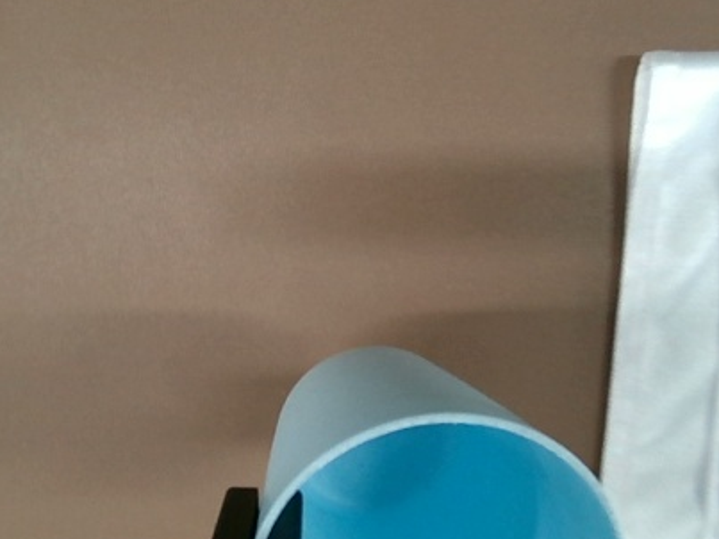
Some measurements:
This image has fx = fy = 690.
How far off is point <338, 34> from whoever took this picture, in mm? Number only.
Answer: 266
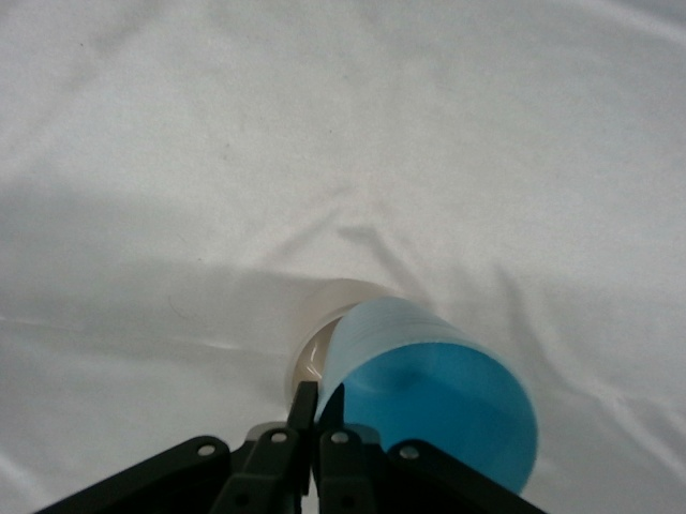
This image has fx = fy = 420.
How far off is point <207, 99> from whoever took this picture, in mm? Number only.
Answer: 270
